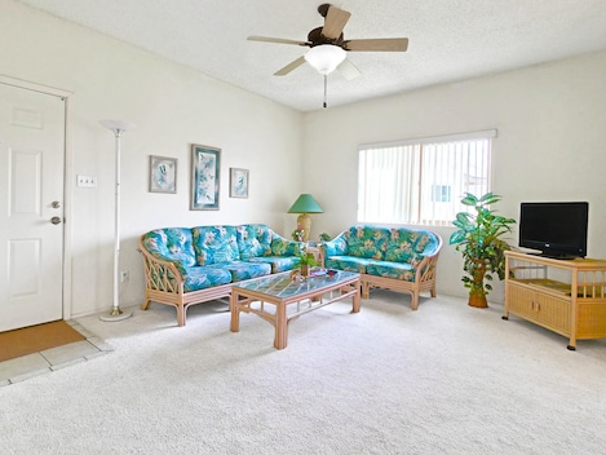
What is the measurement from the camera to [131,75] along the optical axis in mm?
3656

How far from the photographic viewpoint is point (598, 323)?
3.03m

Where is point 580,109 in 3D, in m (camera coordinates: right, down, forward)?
(2.98, -1.28, 3.77)

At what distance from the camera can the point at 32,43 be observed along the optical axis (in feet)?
9.68

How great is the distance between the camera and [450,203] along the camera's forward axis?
15.4ft

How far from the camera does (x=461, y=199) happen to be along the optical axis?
431 centimetres

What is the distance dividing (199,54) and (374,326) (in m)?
3.45

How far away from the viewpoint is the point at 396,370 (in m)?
2.54

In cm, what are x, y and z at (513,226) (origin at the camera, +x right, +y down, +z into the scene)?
(251, -2, 424)

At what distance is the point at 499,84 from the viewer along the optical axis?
4242 mm

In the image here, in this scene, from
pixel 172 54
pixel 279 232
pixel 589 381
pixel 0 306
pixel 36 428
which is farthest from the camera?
pixel 279 232

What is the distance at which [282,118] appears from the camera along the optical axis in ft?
18.5

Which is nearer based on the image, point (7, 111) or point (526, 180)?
point (7, 111)

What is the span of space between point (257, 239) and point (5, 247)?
2699 millimetres

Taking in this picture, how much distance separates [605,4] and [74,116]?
473cm

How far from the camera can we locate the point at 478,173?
4.45 meters

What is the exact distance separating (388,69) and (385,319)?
285cm

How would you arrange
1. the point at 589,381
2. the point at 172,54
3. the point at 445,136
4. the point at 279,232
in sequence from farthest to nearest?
the point at 279,232 → the point at 445,136 → the point at 172,54 → the point at 589,381

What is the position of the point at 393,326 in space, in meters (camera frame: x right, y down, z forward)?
(0.87, 0.95, 3.45)

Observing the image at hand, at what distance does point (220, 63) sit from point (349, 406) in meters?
3.77

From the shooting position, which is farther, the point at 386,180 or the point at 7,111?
the point at 386,180

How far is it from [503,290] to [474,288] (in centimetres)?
55

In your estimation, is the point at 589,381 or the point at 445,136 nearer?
the point at 589,381
